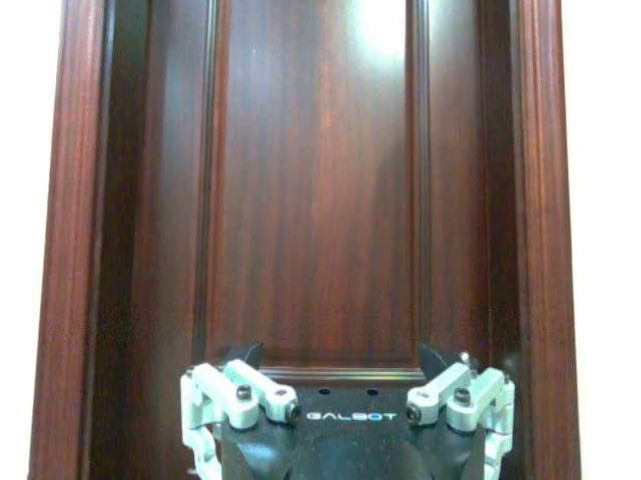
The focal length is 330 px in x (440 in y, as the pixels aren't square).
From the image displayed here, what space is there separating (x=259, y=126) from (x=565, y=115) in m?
0.526

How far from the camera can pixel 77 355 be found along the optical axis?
0.488 m

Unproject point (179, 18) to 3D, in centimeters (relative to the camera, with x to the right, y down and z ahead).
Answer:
(-29.2, -34.0, 65.0)

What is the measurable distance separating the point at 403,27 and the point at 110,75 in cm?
54.0

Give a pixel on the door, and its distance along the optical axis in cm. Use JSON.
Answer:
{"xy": [310, 200], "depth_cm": 62.2}

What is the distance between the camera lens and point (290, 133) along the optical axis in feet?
2.082

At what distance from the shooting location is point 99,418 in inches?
20.15

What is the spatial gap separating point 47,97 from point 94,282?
264 millimetres

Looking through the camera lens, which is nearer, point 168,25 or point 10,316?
point 10,316

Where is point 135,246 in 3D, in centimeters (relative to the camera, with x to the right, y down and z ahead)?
(-34.9, 0.3, 59.8)

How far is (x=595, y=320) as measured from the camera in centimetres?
51.6

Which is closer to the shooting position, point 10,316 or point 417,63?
point 10,316

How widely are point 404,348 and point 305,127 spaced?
1.199 ft

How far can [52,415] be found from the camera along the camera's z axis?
0.481 metres

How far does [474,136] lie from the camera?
632mm

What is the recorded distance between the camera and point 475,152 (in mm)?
629

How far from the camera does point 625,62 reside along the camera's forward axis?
0.556 metres

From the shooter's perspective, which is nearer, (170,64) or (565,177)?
(565,177)
